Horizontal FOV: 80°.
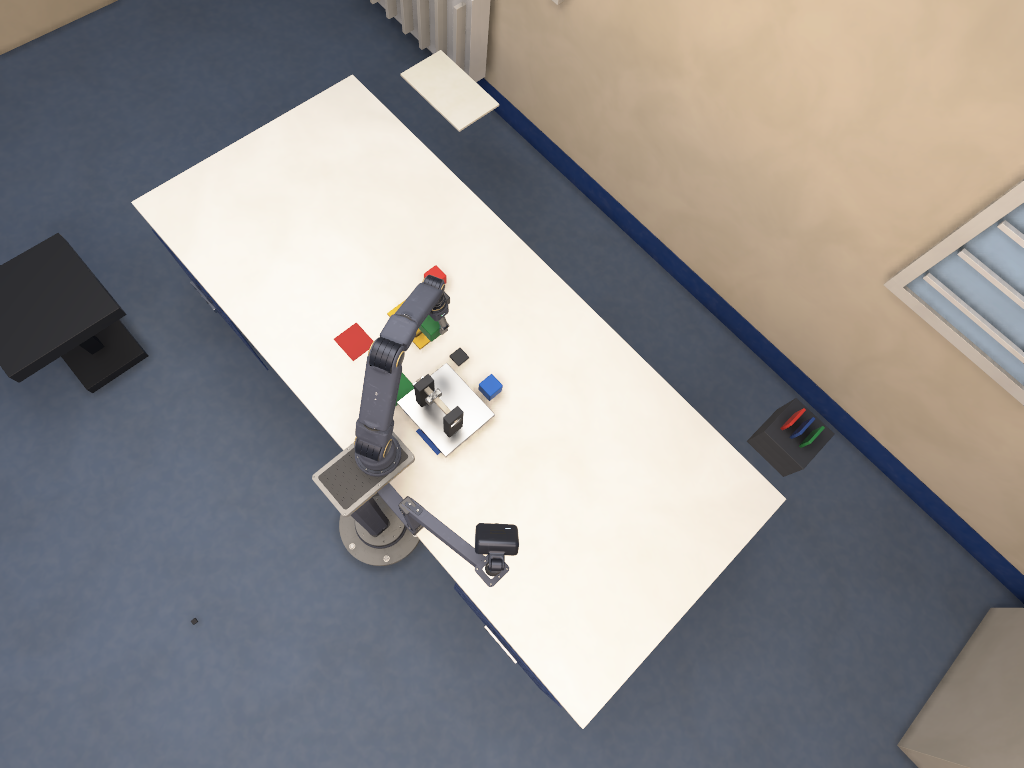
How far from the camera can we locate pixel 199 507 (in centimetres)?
263.3

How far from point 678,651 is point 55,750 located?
245.3 centimetres

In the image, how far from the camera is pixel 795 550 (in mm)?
2822

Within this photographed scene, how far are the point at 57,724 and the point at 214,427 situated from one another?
48.72 inches

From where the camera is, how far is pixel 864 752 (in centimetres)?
255.9

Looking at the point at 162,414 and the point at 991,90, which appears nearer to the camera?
the point at 991,90

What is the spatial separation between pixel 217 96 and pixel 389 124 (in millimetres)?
1549

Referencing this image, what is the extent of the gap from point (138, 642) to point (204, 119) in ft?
8.579

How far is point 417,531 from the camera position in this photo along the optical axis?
1750 millimetres

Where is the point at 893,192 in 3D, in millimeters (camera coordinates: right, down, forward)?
(1287, -646, 2067)

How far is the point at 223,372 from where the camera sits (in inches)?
112.02

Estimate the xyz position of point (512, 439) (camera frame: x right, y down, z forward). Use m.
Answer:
(0.002, 0.187, 2.064)

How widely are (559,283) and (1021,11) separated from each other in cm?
144.1

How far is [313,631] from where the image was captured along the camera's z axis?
2.512 meters

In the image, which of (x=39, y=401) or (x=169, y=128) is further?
(x=169, y=128)

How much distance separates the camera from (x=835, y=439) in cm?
303.2

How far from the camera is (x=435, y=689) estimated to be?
8.147 ft

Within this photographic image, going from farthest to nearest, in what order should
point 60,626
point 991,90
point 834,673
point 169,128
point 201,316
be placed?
point 169,128 → point 201,316 → point 834,673 → point 60,626 → point 991,90

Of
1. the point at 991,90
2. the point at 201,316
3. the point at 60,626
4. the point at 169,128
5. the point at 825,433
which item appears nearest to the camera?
the point at 991,90

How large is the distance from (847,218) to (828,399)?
1017mm

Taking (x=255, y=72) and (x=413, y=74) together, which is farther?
(x=255, y=72)

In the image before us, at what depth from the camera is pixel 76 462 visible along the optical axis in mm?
2646

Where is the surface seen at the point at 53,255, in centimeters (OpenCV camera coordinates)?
(-180.8, -50.7, 241.6)
